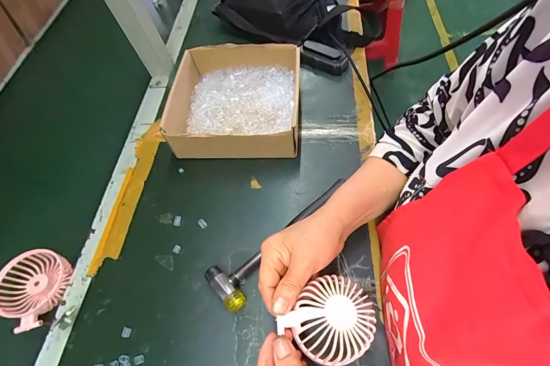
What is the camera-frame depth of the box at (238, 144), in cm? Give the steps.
Edge pixels: (164, 107), (299, 107)
True size parallel to the image plane ≈ 23.4 cm
Size in pixels = 299 - 164 = 135 px
Focal length ≈ 280 px
Distance = focal length · true size / size in pixels = 280 · 23.4 / 135 = 48.5 cm
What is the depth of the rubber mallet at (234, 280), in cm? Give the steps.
Edge pixels: (204, 277), (343, 181)
True size parallel to the image plane ≈ 23.3 cm
Size in pixels = √((343 - 204)² + (277 - 181)²) = 169 px
Distance = focal length · true size / size in pixels = 280 · 23.3 / 169 = 38.6 cm
